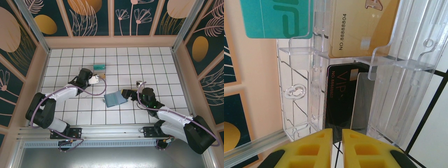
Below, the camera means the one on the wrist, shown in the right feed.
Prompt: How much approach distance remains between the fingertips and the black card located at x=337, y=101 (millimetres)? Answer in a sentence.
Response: The forward offset of the black card located at x=337, y=101 from the gripper's fingertips along the tool axis is 36 mm.

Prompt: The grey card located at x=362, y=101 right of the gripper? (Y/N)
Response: Y

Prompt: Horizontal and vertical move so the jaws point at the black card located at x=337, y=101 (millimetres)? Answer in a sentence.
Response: Relative to where the gripper currently aims, the black card located at x=337, y=101 lies 0 mm right and 4 mm up.

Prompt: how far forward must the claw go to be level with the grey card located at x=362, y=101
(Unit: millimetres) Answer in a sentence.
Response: Depth-wise, along the approach, the grey card located at x=362, y=101 lies in front of the fingers by 49 mm.

